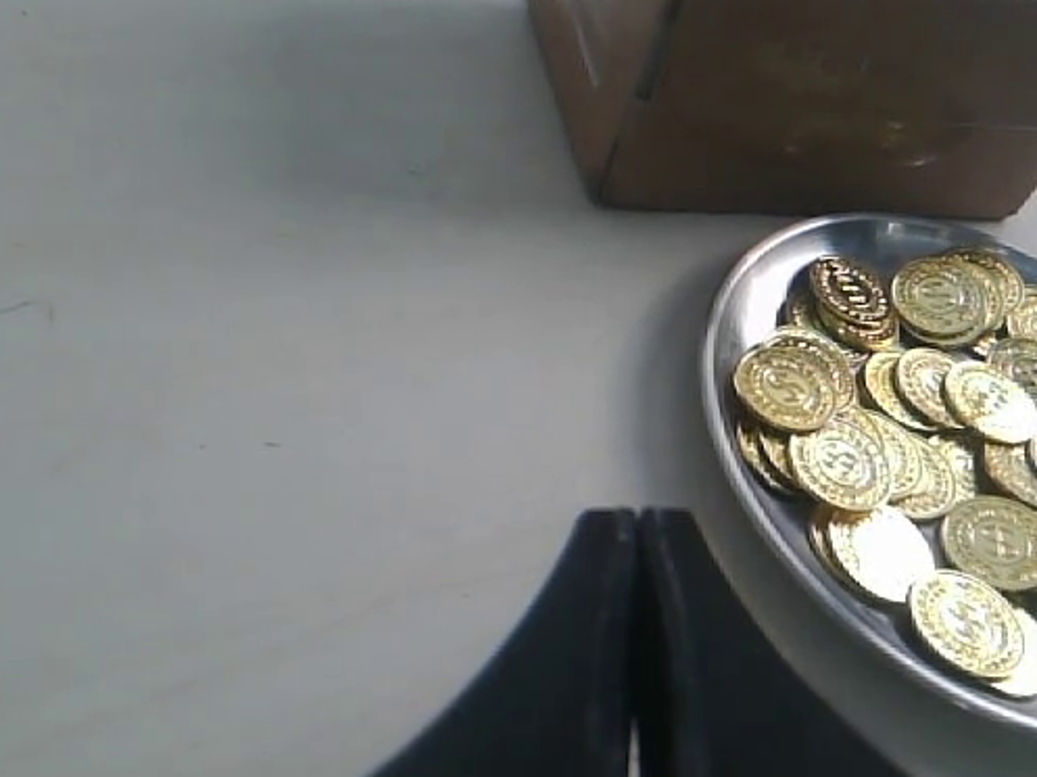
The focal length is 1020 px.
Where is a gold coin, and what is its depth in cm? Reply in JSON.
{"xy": [967, 623], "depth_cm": 28.8}
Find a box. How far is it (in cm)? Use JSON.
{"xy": [781, 34], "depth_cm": 33.8}
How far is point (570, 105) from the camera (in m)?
0.400
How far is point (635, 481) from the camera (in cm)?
30.1
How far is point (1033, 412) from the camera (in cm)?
35.8
